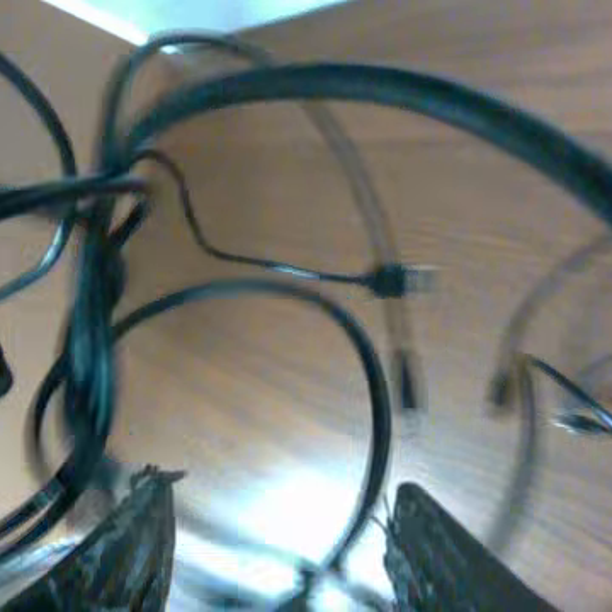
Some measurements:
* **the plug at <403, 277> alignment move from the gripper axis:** Right 10 cm / down 11 cm.
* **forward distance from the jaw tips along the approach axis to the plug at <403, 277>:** 38 cm.
